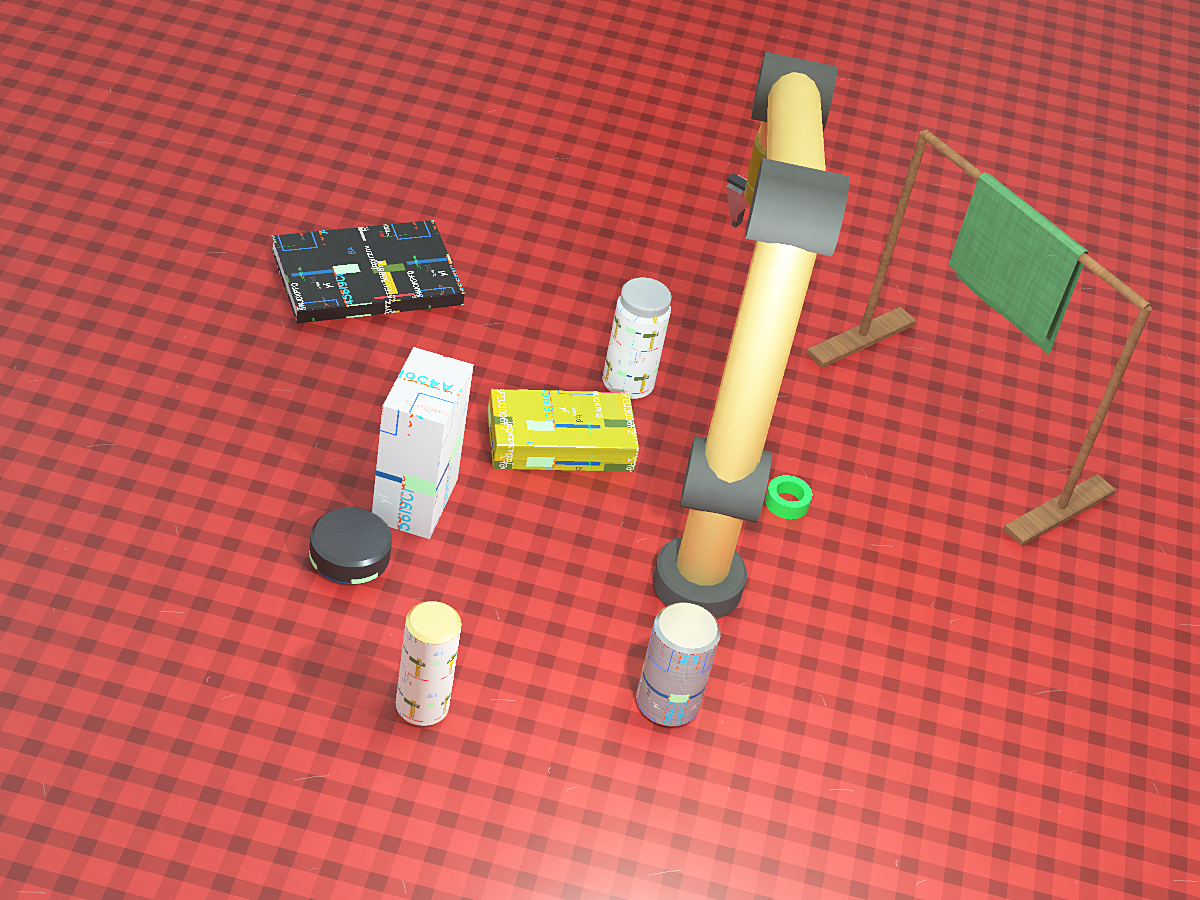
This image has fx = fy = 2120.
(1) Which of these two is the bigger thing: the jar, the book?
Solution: book
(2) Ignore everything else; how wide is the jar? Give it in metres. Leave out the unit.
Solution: 0.06
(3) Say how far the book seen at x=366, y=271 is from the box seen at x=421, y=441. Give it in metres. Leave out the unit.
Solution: 0.43
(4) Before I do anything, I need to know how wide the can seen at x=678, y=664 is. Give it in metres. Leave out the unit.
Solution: 0.06
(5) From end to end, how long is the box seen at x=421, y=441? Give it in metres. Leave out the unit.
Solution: 0.20
